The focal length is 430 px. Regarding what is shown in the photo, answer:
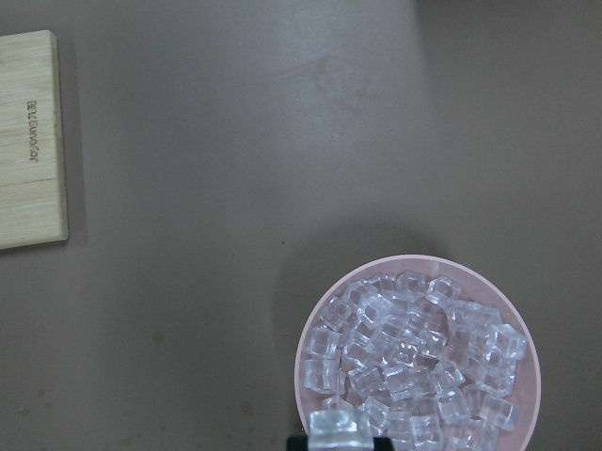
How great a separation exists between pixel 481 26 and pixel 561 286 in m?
0.31

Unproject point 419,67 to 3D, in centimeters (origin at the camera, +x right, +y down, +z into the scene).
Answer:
(13.3, -18.0, 49.7)

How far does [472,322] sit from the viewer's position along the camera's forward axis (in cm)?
38.9

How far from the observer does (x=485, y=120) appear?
19.15 inches

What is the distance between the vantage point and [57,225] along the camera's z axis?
455 mm

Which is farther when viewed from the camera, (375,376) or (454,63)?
(454,63)

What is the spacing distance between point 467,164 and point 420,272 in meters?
0.16

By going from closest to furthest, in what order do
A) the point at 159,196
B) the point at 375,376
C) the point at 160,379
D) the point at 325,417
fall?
the point at 325,417, the point at 375,376, the point at 160,379, the point at 159,196

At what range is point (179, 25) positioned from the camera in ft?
1.66

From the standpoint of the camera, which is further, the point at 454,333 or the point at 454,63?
the point at 454,63

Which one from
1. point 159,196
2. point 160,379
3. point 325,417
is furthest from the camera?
point 159,196

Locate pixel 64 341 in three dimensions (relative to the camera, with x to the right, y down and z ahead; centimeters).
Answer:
(-24.7, 12.2, 45.2)

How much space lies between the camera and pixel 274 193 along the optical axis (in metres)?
0.47

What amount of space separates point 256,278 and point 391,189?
17.6 cm

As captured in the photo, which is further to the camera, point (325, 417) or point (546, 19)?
point (546, 19)

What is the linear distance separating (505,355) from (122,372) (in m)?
0.37

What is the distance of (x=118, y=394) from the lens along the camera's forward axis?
1.453 feet

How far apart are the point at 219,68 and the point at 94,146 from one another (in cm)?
16.5

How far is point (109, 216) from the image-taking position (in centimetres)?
47.2

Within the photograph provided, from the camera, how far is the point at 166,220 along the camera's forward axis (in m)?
0.47

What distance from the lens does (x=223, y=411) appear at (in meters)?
0.44

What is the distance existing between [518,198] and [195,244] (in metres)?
0.35

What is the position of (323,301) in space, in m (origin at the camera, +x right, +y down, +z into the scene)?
(0.017, 0.064, 0.362)
